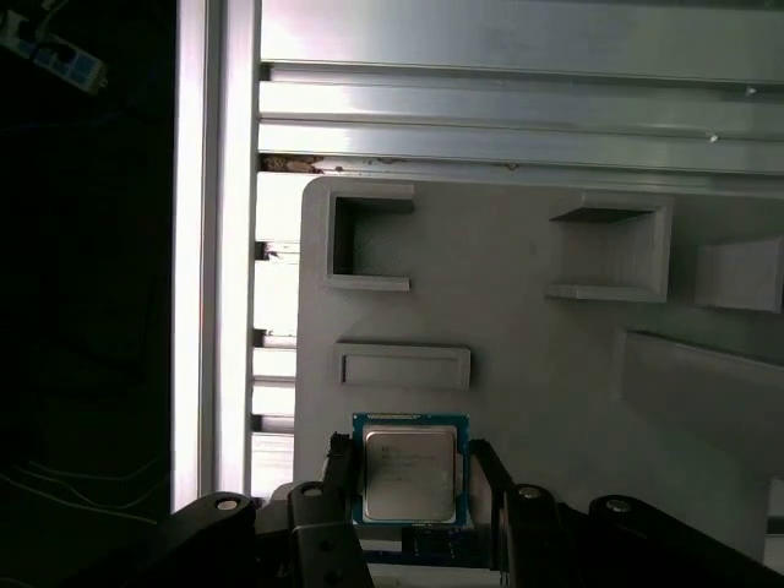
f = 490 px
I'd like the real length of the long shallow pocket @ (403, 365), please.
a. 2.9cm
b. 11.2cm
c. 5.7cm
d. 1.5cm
c

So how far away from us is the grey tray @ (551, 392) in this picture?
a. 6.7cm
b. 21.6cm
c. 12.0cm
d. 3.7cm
b

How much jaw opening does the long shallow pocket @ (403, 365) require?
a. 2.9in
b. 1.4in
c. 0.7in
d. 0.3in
c

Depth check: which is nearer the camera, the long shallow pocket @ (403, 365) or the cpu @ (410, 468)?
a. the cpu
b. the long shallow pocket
a

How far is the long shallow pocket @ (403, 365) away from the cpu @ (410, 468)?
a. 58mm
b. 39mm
a

